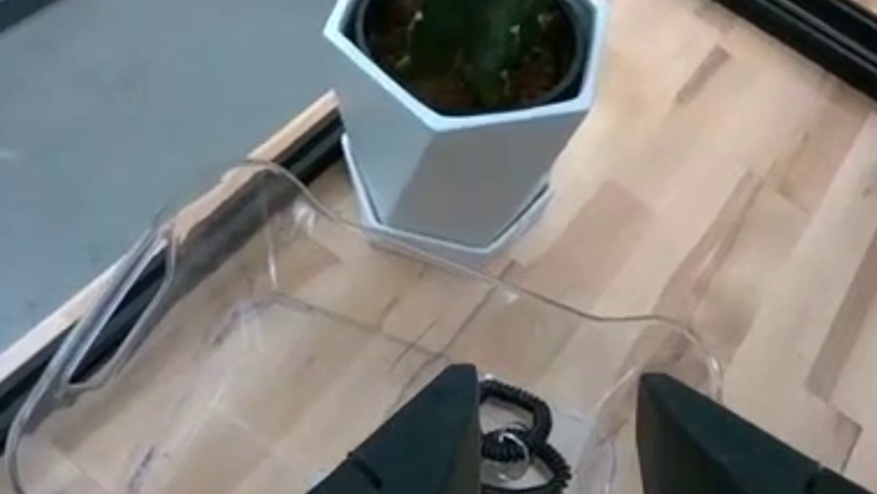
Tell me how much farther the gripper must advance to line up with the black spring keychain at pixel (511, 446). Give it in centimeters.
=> The black spring keychain at pixel (511, 446): 25.1 centimeters.
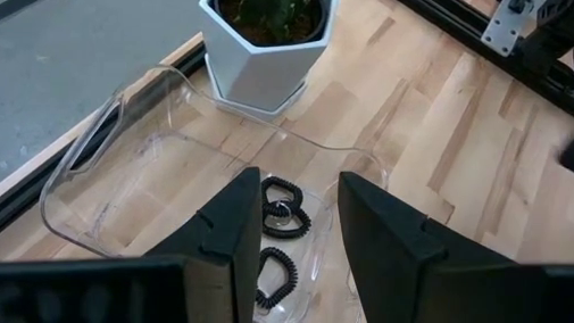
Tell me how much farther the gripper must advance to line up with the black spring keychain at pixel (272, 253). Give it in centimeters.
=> The black spring keychain at pixel (272, 253): 21.5 centimeters.
